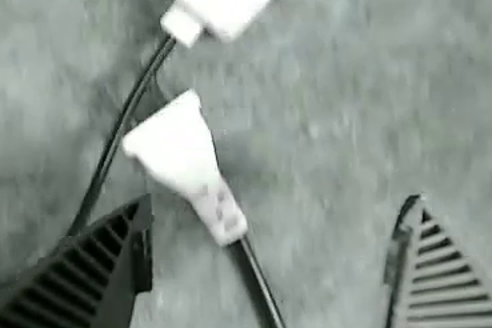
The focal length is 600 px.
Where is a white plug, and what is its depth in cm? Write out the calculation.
Position in the image: (174, 143)
Edges: (154, 115), (241, 236)
Size in the image = √((241 - 154)² + (236 - 115)²) = 149 px
Real size ≈ 4.2 cm
Distance = focal length × real size / size in the image = 600 × 4.2 / 149 = 16.9 cm
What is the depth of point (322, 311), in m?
0.164
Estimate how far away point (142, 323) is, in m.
0.174
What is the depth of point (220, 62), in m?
0.171
